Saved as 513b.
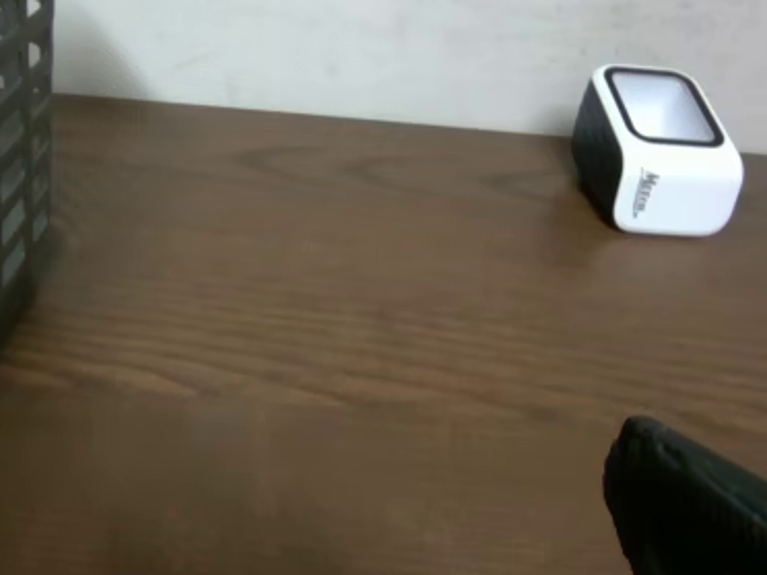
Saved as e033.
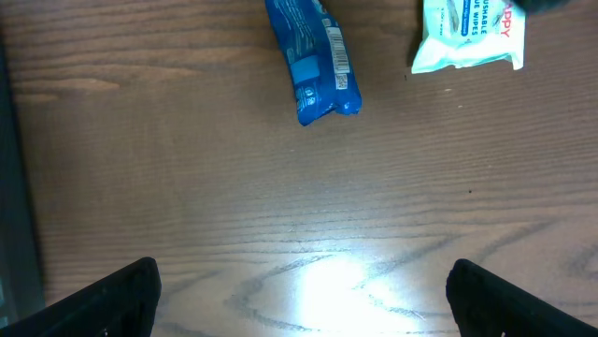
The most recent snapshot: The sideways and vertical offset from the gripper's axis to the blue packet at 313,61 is 0 inches to the right and 2 inches up.
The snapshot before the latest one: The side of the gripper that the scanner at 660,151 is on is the right.
